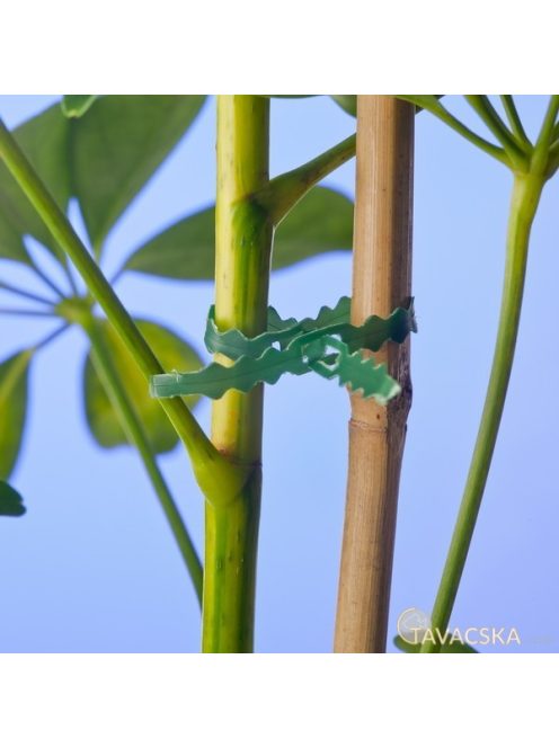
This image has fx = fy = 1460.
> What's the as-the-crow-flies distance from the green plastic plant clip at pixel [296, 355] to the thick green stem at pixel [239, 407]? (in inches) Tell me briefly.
I get 0.6 inches.
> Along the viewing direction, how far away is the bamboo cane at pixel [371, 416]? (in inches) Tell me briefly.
It's roughly 10.4 inches from the lens.
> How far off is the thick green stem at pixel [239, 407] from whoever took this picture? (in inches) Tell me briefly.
I'd estimate 10.6 inches.
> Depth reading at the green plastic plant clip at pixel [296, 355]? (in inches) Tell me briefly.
10.3 inches, roughly.
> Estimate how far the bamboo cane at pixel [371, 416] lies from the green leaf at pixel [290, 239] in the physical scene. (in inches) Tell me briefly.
About 2.6 inches, straight-line.
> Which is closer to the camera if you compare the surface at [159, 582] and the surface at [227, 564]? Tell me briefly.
Closer: the surface at [227, 564]
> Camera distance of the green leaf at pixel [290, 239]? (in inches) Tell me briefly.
12.5 inches.
